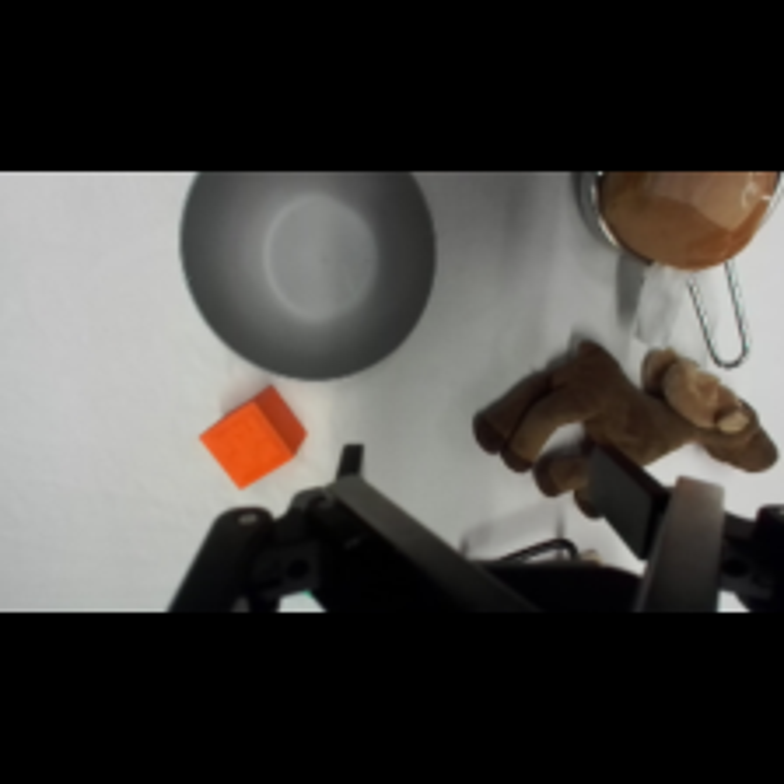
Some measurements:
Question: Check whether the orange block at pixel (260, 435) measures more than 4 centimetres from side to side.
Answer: yes

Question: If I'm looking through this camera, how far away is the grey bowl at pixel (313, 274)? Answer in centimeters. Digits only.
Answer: 34.5

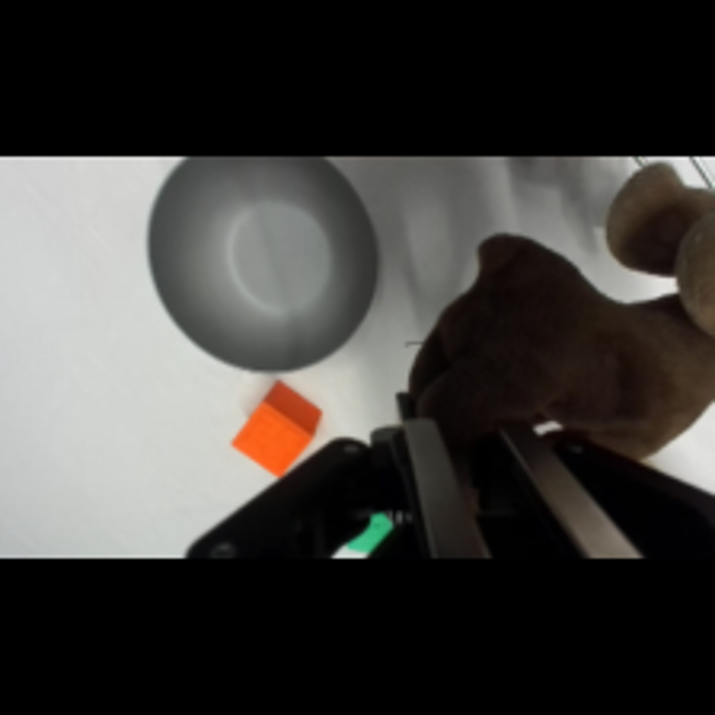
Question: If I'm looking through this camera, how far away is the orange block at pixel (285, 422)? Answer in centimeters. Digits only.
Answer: 34.0

